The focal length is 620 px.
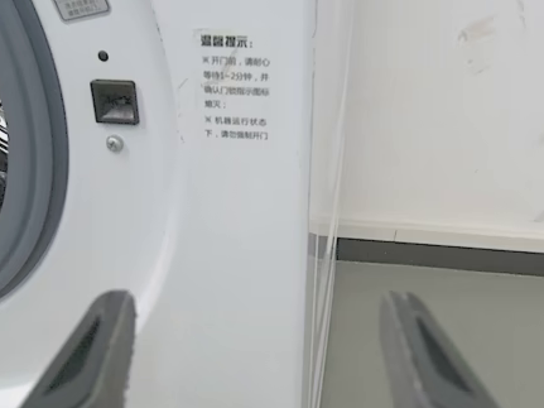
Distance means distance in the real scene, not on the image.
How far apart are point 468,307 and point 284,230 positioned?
0.693m

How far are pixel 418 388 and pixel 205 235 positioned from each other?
0.242 meters

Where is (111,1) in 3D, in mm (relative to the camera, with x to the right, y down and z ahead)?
(-74, -92, 294)

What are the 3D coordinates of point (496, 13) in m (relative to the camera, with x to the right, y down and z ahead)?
(0.282, -0.239, 0.825)

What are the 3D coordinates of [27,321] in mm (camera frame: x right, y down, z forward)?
(-166, 79, 410)

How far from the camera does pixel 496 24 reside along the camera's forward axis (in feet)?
2.725

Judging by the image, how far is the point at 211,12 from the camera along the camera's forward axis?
270 mm

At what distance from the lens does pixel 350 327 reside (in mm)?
895

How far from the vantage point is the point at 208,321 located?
1.166 feet

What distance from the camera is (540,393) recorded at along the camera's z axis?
30.88 inches

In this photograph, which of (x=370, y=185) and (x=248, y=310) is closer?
(x=248, y=310)

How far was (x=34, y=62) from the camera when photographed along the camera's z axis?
314 mm

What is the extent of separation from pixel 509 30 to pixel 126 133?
0.658 meters

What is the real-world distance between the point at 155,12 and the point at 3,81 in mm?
100

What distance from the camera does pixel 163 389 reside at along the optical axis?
39.0 cm

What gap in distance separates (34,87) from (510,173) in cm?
76.4

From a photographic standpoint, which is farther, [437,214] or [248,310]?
[437,214]

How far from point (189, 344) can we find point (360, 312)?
1.938 feet

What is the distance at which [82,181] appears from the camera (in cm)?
34.7

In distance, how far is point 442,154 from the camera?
931mm
